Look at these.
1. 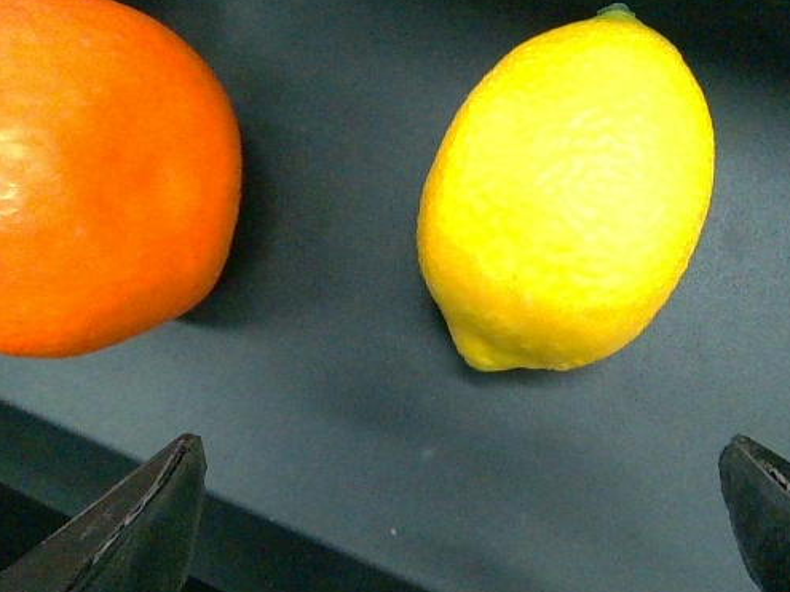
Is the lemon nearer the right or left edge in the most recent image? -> right
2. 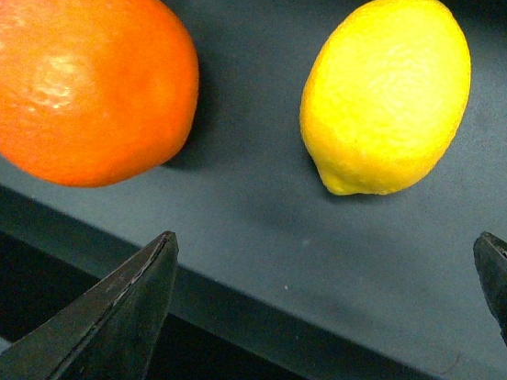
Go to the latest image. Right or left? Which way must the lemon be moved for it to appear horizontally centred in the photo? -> left
